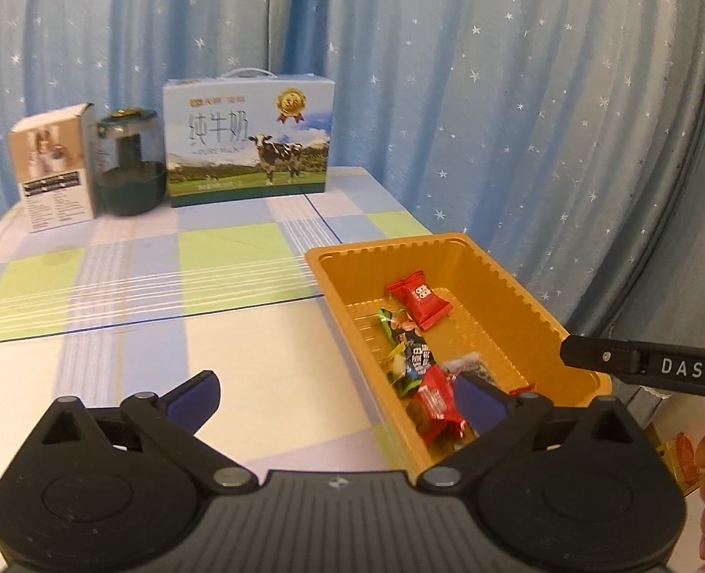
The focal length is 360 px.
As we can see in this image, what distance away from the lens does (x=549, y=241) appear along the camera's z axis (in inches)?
39.01

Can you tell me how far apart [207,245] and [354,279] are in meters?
0.214

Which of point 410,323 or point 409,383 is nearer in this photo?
point 409,383

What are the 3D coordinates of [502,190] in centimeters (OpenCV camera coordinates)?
(42.6, -27.1, 92.9)

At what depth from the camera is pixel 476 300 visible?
413 millimetres

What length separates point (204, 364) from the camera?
12.28 inches

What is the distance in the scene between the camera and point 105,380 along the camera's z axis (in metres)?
0.271

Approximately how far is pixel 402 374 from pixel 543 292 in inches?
37.65

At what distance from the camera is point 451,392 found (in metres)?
0.259

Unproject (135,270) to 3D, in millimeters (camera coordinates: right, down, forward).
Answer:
(-273, -20, 396)

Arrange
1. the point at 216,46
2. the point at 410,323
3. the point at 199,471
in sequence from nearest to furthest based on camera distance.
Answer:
1. the point at 199,471
2. the point at 410,323
3. the point at 216,46

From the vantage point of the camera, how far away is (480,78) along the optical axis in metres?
0.689

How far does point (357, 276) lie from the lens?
1.290 feet

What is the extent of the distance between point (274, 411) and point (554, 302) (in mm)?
1071

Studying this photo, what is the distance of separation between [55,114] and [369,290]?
1.845 feet

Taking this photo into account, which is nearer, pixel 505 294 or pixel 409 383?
pixel 409 383

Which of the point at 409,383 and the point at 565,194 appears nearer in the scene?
the point at 409,383

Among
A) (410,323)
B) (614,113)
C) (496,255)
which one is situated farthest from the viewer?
(496,255)

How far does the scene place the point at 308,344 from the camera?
35.3 centimetres

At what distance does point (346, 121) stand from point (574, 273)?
0.820m

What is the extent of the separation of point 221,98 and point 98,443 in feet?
1.748

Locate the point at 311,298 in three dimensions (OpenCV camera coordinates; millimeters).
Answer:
(-47, 13, 409)

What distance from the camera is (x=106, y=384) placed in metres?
0.269
